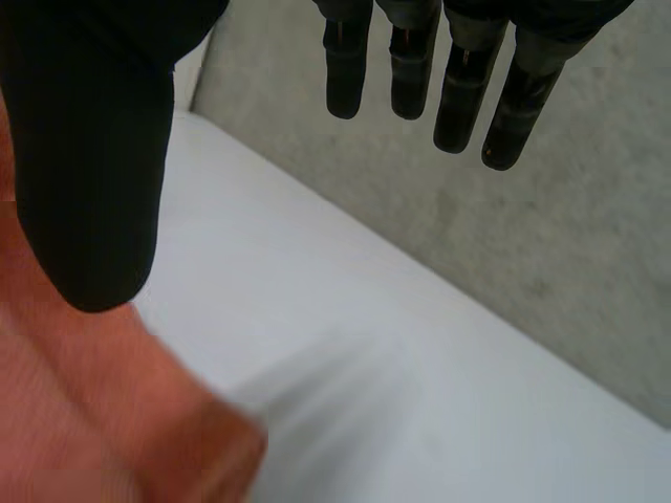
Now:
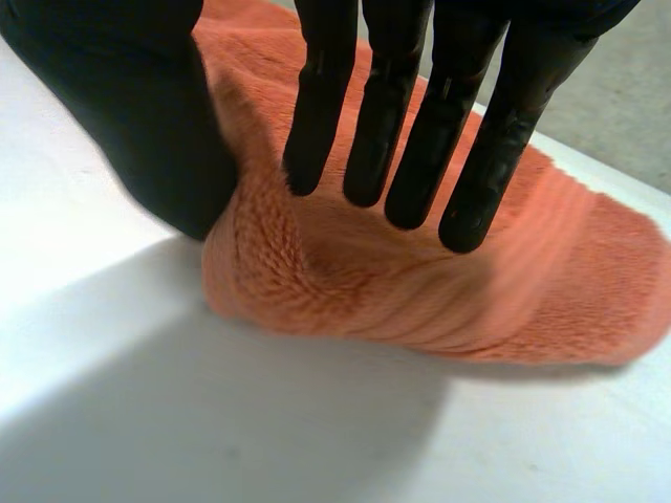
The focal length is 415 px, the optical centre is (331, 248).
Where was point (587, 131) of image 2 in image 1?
[572, 344]
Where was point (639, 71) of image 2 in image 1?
[620, 301]
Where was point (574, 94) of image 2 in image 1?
[560, 308]
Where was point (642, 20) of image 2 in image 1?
[621, 258]
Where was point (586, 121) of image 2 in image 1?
[571, 334]
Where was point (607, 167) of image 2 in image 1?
[591, 384]
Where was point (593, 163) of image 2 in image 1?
[578, 381]
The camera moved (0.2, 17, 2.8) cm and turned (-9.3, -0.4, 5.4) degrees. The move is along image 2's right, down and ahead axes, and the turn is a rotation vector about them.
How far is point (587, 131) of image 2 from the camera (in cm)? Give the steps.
In image 1: (572, 344)
Lens distortion: small
Without the rotation = (572, 344) rotated by (9.3, 0.4, -5.4) degrees = (576, 253)
Shift in y = 253 - 131 = 122 px
Pixels from centre = 253 - 248 = 5 px
Depth = (focal length * move down - pixels from centre * move ahead) / shift = (415 * 17 - 5 * 2.8) / 122 = (7055 - 14) / 122 = 7041 / 122 = 57.7 cm
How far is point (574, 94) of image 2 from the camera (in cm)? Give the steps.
In image 1: (560, 308)
Lens distortion: small
Without the rotation = (560, 308) rotated by (9.3, 0.4, -5.4) degrees = (564, 219)
Shift in y = 219 - 94 = 125 px
Pixels from centre = 219 - 248 = -29 px
Depth = (focal length * move down - pixels from centre * move ahead) / shift = (415 * 17 - (-29) * 2.8) / 125 = (7055 - (-81.2)) / 125 = 7136.2 / 125 = 57.1 cm
